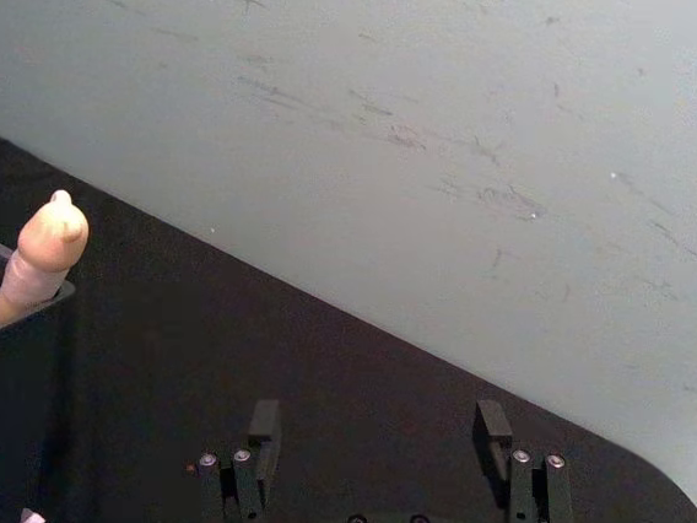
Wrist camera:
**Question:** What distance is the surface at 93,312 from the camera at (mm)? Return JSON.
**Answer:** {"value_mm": 345}

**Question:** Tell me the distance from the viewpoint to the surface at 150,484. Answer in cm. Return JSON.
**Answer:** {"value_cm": 26}

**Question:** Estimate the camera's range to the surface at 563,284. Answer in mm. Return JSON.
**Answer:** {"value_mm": 396}

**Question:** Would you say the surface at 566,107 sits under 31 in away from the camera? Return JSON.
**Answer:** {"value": true}

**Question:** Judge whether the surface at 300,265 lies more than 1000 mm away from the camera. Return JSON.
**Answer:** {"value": false}

